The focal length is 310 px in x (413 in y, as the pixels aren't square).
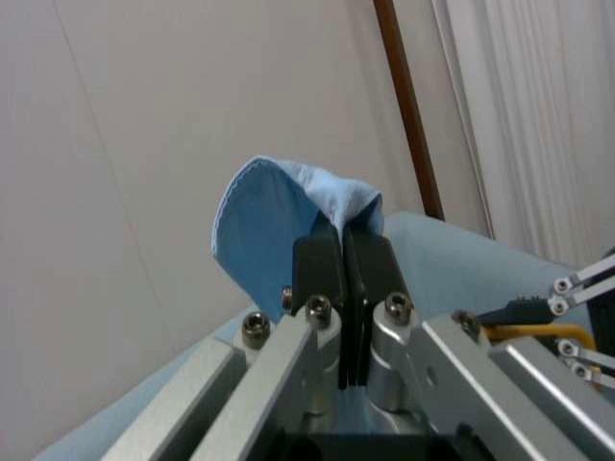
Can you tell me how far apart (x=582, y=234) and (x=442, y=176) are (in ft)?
1.47

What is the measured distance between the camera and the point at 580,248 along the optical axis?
1.01m

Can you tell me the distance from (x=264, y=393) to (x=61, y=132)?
66.3cm

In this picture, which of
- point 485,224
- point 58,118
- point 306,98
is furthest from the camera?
point 485,224

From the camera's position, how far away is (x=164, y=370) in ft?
1.91

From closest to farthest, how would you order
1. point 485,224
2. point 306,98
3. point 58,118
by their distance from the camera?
point 58,118 → point 306,98 → point 485,224

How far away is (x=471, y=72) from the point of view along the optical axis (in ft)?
3.47

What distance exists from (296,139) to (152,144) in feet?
1.12

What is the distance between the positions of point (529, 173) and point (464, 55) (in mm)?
372

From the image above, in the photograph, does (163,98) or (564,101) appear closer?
(163,98)

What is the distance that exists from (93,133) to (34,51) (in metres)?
0.13

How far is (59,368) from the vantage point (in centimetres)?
54.3

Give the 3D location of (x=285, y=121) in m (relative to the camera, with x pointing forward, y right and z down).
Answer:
(0.792, -0.045, -0.211)

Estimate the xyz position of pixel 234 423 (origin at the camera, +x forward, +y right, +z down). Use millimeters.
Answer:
(61, -13, 28)

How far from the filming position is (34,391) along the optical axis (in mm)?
524

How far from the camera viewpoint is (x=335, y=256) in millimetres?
125

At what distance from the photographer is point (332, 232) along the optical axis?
14.0 centimetres

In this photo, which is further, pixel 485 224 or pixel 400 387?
pixel 485 224

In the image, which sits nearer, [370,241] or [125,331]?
[370,241]

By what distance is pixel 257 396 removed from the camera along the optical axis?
0.07 m

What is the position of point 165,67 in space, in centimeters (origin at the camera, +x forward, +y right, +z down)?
(65.0, -28.8, -25.8)

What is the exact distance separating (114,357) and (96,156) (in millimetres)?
286

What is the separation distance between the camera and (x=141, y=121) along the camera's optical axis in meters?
0.62
